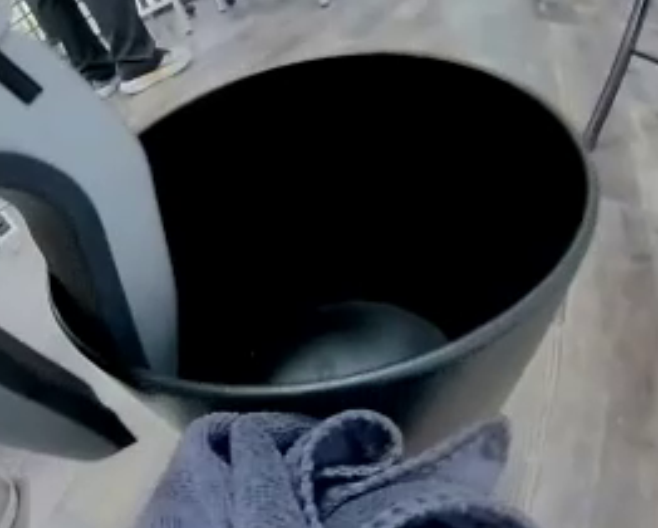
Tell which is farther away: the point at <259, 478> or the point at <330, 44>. The point at <330, 44>, I'd say.
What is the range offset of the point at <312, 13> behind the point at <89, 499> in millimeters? About 1226 mm.
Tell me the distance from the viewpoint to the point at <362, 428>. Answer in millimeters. Around 89 mm.
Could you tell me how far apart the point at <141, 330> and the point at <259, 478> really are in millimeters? My estimate is 54 mm.
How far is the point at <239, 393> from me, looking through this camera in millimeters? I'd say 88 mm.
